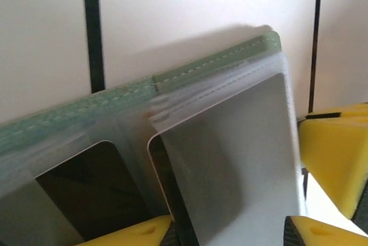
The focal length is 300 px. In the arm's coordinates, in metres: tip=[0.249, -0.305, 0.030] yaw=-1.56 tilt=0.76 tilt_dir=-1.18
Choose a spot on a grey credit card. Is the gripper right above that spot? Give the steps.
Grey credit card: at (230, 164)
Where the gripper would land: (221, 221)
Offset right in the picture ≈ 0.004 m
Offset up in the picture ≈ 0.020 m
Picture right, in the arm's axes = (cos(yaw), sin(yaw)) = (cos(-1.56), sin(-1.56)) = (0.011, -1.000)
Picture up, in the arm's axes = (-sin(yaw), cos(yaw)) = (1.000, 0.011)
Move = offset right × picture right + offset up × picture up = 0.004 × (0.011, -1.000) + 0.020 × (1.000, 0.011) = (0.020, -0.004) m
Target = tip + move = (0.249, -0.305) + (0.020, -0.004) = (0.269, -0.309) m
Distance to move = √(0.020² + (-0.004)²) = 0.02040 m
Lined up (within 0.02 m)? 0.02040 ≥ 0.02, so no
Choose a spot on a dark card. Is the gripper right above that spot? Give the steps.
Dark card: at (84, 186)
Where the gripper would land: (221, 221)
Offset right in the picture ≈ -0.037 m
Offset up in the picture ≈ 0.018 m
Picture right, in the arm's axes = (cos(yaw), sin(yaw)) = (cos(-1.56), sin(-1.56)) = (0.011, -1.000)
Picture up, in the arm's axes = (-sin(yaw), cos(yaw)) = (1.000, 0.011)
Move = offset right × picture right + offset up × picture up = -0.037 × (0.011, -1.000) + 0.018 × (1.000, 0.011) = (0.018, 0.037) m
Target = tip + move = (0.249, -0.305) + (0.018, 0.037) = (0.267, -0.268) m
Distance to move = √(0.018² + 0.037²) = 0.041 m
Lined up (within 0.02 m)? 0.041 ≥ 0.02, so no
